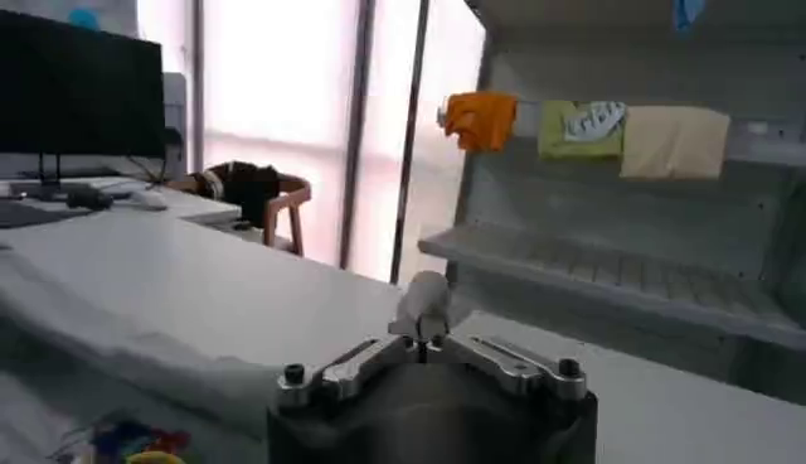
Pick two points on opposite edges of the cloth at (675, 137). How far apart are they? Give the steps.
Real size ≈ 15.2 cm
Edge pixels: (674, 178), (677, 107)
Size in pixels = √((677 − 674)² + (178 − 107)²) = 71 px
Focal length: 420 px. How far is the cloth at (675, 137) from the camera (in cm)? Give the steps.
Distance from the camera = focal length × real size ÷ size in pixels = 420 × 15.2 ÷ 71 = 89.9 cm
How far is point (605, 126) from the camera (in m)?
0.956
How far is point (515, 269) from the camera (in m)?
1.085
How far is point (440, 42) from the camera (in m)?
1.719
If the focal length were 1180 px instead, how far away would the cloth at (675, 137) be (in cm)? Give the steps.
Distance from the camera = focal length × real size ÷ size in pixels = 1180 × 15.2 ÷ 71 = 252.6 cm
